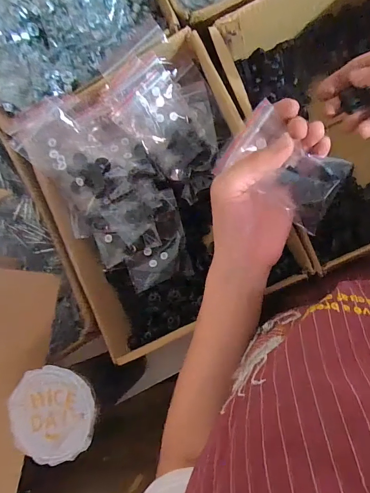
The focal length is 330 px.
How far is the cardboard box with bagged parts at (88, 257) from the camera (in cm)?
41.0
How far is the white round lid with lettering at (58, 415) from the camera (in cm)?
32.6
